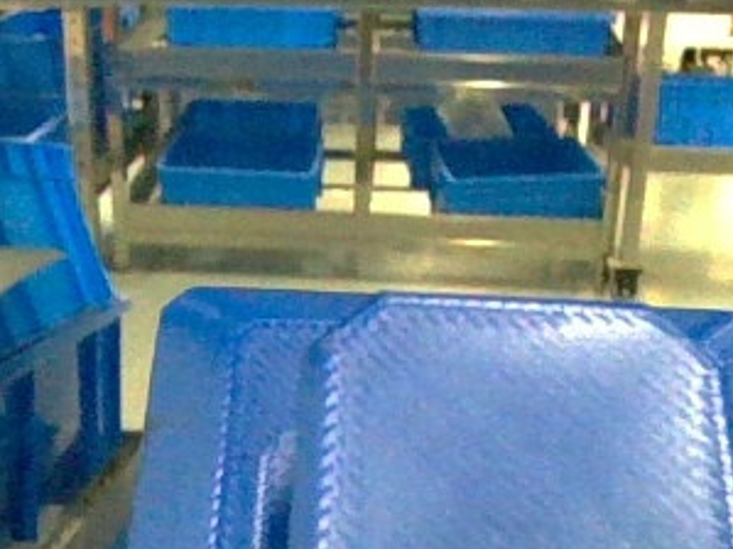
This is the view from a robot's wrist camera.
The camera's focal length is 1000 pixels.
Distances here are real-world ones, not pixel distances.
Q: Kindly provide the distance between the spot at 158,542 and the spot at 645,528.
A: 30 mm
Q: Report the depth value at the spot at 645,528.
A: 59 mm
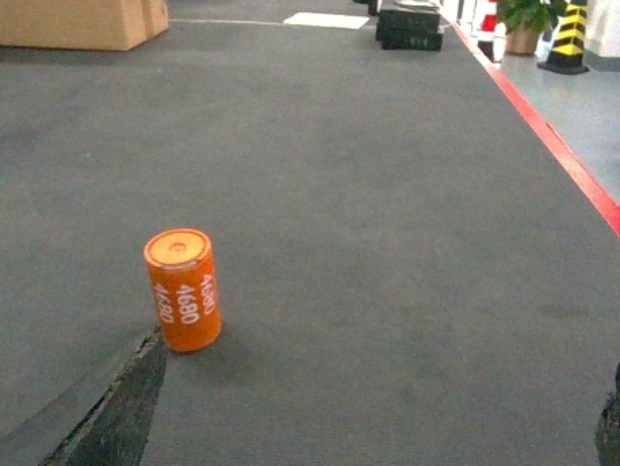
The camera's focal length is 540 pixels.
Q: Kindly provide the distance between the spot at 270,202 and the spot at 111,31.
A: 778 mm
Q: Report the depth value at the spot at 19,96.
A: 925 mm
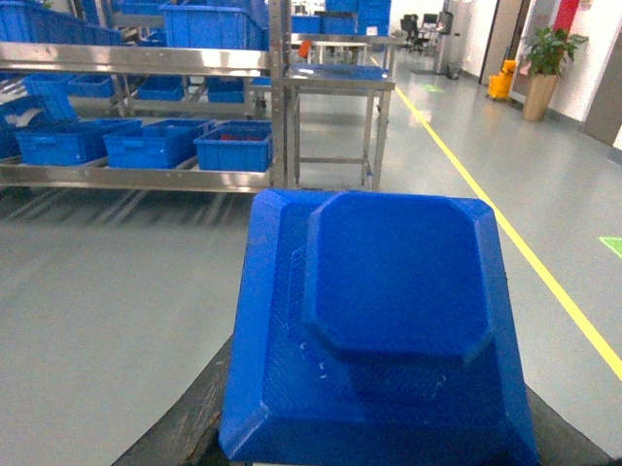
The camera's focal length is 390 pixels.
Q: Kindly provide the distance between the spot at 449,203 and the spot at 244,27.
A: 1823 mm
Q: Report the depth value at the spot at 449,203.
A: 70 mm
